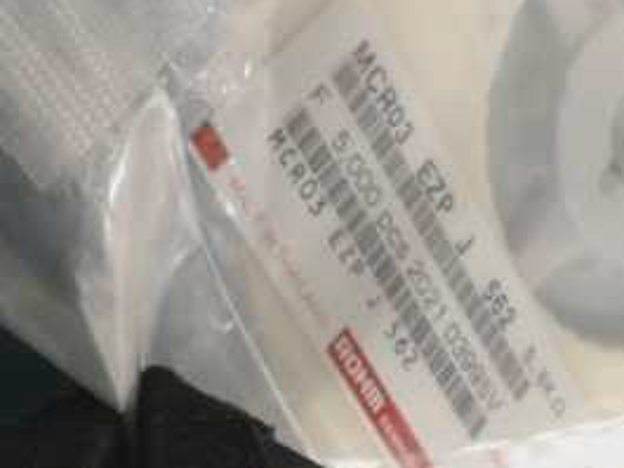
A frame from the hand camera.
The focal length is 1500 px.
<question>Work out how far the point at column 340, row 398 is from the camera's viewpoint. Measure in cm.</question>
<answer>approximately 18.7 cm</answer>
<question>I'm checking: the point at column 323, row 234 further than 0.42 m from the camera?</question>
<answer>no</answer>
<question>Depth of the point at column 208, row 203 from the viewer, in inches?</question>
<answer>approximately 7.1 in</answer>
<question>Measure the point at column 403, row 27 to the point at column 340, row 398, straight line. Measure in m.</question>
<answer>approximately 0.047 m</answer>
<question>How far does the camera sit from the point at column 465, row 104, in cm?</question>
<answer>approximately 19.5 cm</answer>
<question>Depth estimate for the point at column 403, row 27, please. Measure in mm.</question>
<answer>approximately 191 mm</answer>
